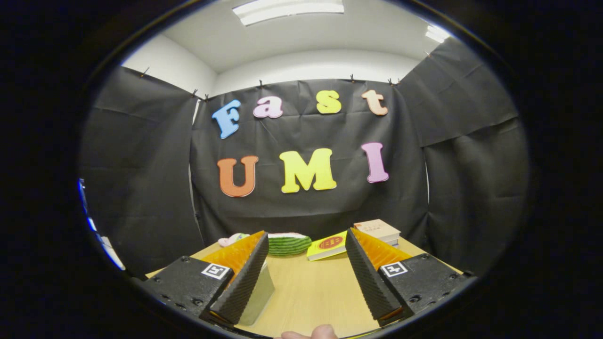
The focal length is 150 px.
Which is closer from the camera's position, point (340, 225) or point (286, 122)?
point (340, 225)

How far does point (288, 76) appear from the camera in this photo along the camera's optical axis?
1.279m

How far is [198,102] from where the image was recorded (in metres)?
1.194

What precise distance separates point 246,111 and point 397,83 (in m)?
1.482

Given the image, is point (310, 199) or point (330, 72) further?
point (330, 72)

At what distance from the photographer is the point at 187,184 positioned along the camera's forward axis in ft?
3.209

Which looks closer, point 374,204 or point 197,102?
point 374,204

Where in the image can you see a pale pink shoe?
(232, 239)

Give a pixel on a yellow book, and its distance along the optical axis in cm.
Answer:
(326, 246), 67.3 cm

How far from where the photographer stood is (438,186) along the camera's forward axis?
0.813 m

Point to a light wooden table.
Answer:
(310, 291)

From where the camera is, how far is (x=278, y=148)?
1092 millimetres

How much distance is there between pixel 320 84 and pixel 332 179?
0.967 meters

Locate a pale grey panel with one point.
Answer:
[261,294]

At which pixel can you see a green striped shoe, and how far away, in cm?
(288,245), 67.1 cm

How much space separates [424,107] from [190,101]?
2161 mm

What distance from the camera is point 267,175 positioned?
1048mm

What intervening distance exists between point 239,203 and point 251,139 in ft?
1.837

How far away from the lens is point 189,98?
1059 mm

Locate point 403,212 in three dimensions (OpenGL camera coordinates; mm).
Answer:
(722, -318, -958)

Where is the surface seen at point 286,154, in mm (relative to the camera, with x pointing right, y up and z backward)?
(-139, 171, -1076)

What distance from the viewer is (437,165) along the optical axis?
0.812 meters
